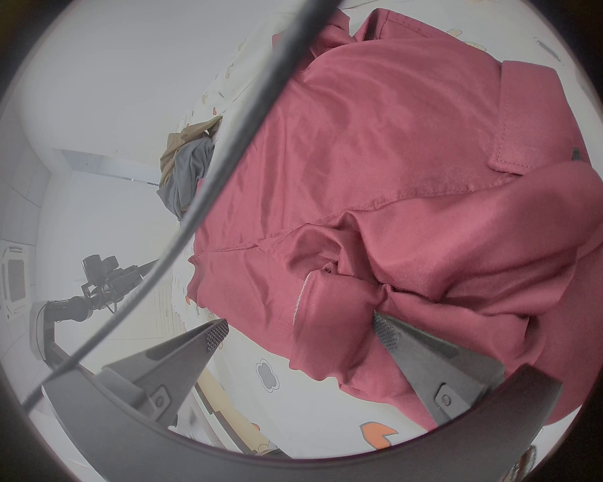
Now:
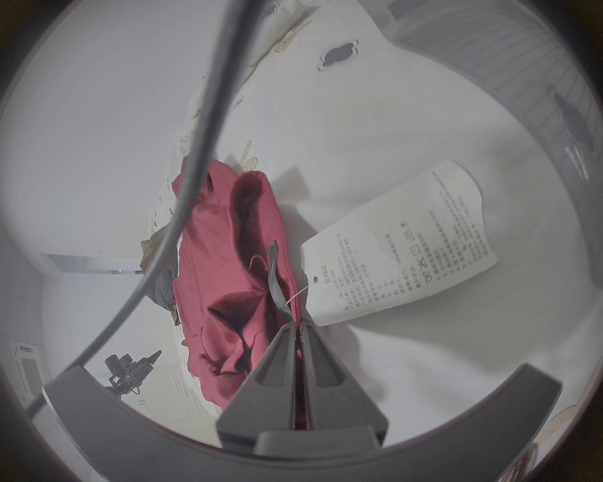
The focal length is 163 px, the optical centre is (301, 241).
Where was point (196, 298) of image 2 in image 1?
[256, 189]
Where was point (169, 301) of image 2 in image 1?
[183, 207]
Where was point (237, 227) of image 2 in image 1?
moved
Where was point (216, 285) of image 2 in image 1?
[380, 146]
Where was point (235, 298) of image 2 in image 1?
moved
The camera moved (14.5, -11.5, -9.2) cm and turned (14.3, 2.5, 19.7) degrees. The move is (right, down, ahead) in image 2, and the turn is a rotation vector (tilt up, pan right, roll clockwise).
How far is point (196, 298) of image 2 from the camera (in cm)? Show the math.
In image 1: (256, 189)
Lens distortion: too large to triangulate
Depth by eye ≈ 30.2 cm
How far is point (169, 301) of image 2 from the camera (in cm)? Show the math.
In image 1: (183, 207)
Lens distortion: too large to triangulate
Depth by eye ≈ 58.3 cm
